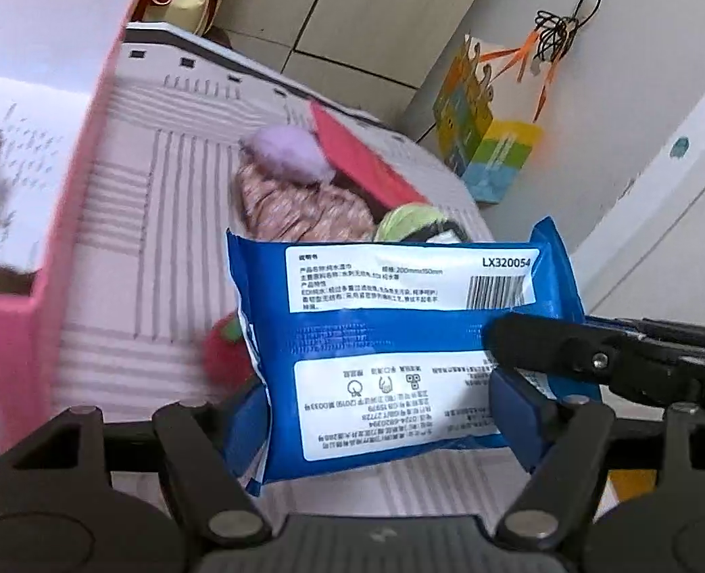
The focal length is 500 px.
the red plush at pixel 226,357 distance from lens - 24.6 cm
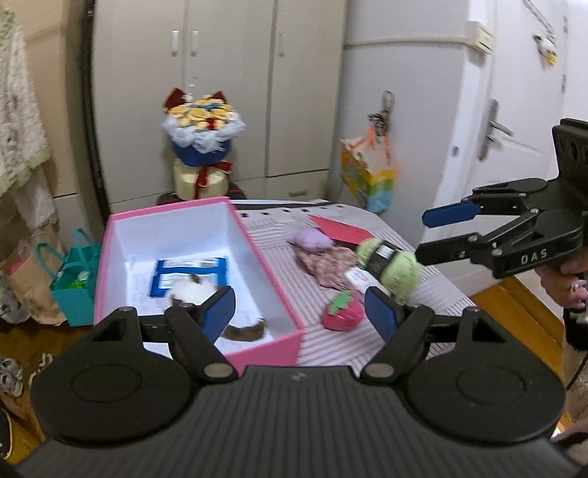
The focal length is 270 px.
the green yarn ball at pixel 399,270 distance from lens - 42.1 cm
